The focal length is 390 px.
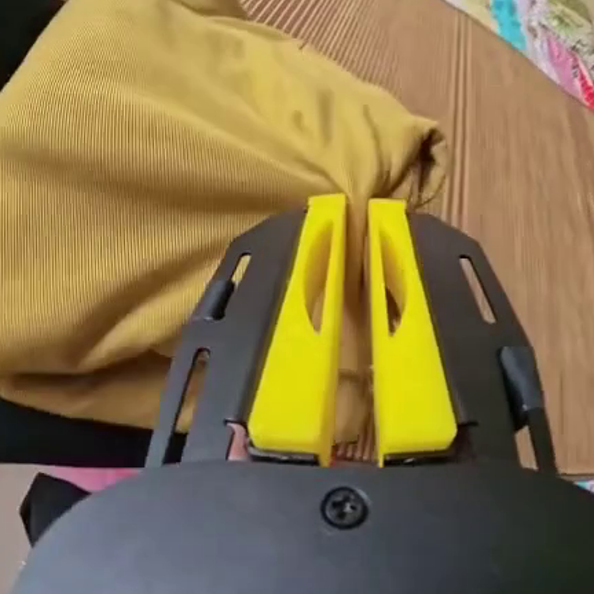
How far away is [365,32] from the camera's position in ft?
1.500

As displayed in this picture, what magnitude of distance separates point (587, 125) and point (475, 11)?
35.6 cm

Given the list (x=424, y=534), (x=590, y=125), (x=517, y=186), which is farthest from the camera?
(x=590, y=125)

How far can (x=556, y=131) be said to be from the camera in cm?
56.1

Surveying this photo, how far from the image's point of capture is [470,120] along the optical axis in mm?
473

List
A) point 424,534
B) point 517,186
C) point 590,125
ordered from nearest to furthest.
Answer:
point 424,534 < point 517,186 < point 590,125

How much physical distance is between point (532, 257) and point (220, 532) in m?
0.495

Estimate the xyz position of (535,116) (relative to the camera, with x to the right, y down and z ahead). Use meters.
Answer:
(0.423, -0.307, 0.549)

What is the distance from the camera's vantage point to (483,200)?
1.423 feet

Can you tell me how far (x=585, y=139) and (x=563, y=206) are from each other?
0.873ft

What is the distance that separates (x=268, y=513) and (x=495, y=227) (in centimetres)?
45.8

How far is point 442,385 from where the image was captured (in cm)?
7.2

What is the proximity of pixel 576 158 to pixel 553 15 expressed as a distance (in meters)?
0.614

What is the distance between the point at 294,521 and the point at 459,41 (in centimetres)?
72.4

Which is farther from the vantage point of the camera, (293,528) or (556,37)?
(556,37)

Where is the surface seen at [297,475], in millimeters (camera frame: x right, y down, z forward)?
(-1, 28, 58)

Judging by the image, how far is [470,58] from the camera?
525mm

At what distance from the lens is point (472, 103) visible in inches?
19.15

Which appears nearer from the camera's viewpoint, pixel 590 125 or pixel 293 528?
pixel 293 528

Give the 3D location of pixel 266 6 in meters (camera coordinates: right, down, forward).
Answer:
(-0.055, -0.374, 0.416)

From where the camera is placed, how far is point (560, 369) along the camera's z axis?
393 mm

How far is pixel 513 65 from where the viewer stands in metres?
0.577
